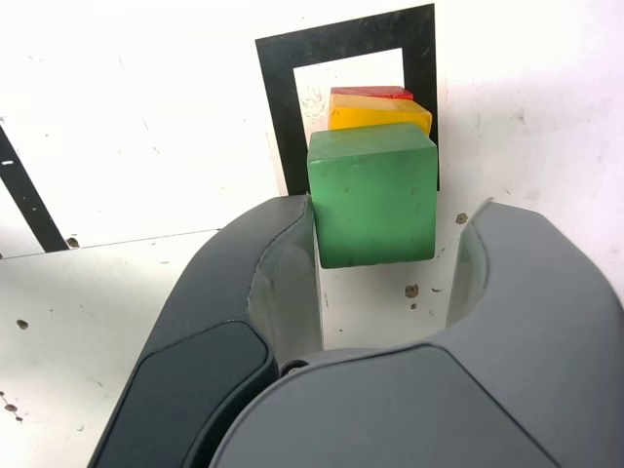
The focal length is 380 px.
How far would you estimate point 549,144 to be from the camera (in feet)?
0.754

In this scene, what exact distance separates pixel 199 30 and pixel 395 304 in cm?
22.4

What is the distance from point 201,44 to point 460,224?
7.73 inches

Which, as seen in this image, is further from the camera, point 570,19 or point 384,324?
point 384,324

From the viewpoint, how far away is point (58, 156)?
0.805 feet

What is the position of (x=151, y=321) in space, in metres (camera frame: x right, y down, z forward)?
(-0.128, 0.070, 0.307)

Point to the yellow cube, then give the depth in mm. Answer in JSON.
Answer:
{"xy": [380, 112], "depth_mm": 157}

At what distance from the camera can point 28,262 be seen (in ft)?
0.937

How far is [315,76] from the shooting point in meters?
0.217

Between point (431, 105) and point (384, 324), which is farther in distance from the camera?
point (384, 324)

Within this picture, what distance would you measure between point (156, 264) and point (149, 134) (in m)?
0.097

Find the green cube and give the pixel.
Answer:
(375,195)

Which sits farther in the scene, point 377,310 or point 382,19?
point 377,310

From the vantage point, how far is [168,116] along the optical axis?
0.231 metres

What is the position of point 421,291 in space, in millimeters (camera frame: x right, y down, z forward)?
(84, 42, 283)

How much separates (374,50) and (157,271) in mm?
212

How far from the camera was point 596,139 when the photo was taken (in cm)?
22.7

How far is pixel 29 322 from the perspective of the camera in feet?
1.030

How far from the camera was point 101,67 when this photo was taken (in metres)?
0.219

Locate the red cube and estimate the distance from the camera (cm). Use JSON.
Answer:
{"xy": [370, 93], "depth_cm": 19.2}
